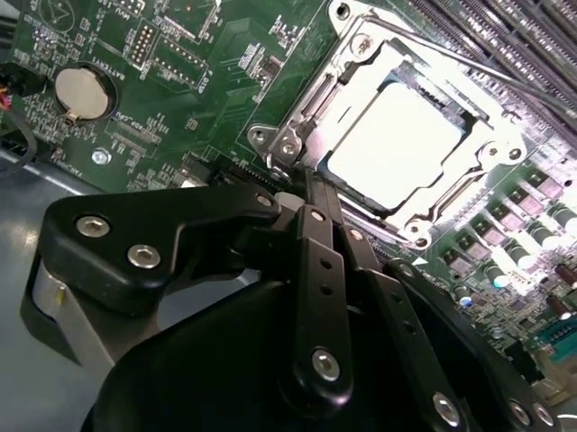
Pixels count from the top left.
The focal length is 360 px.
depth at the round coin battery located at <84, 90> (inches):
5
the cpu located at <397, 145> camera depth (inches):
6
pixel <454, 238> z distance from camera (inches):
7
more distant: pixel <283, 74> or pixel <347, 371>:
pixel <283, 74>
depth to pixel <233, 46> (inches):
5
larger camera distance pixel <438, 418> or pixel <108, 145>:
pixel <108, 145>
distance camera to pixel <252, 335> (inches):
3
